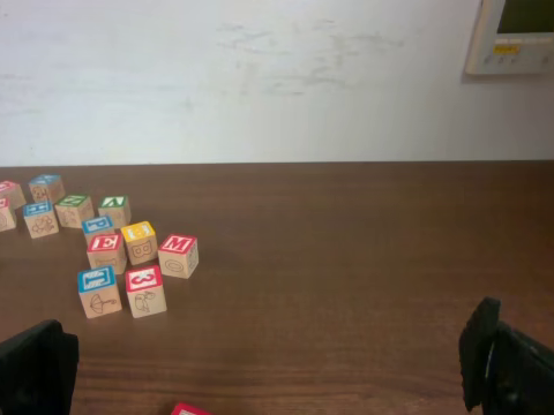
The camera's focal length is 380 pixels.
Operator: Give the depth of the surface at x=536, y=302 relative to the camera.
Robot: The surface at x=536, y=302 appears at a camera distance of 358 millimetres.
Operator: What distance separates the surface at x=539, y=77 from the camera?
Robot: Relative to the camera, the surface at x=539, y=77 sits at a depth of 593 millimetres.
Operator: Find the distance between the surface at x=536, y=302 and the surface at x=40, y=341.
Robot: The direct distance between the surface at x=536, y=302 and the surface at x=40, y=341 works out to 406 millimetres.
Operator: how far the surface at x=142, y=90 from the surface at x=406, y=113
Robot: The straight-line distance between the surface at x=142, y=90 and the surface at x=406, y=113 is 413 millimetres.
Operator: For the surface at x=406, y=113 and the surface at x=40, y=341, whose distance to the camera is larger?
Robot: In terms of distance to the camera, between the surface at x=406, y=113 and the surface at x=40, y=341 the larger belongs to the surface at x=406, y=113.
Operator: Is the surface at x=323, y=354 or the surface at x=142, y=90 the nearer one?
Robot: Checking the surface at x=323, y=354 against the surface at x=142, y=90, the one with less depth is the surface at x=323, y=354.
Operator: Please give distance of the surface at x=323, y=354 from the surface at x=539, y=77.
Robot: Measured in 3D, the distance from the surface at x=323, y=354 to the surface at x=539, y=77 is 561 millimetres.
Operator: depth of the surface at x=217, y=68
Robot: The estimated depth of the surface at x=217, y=68 from the camera is 550 millimetres.
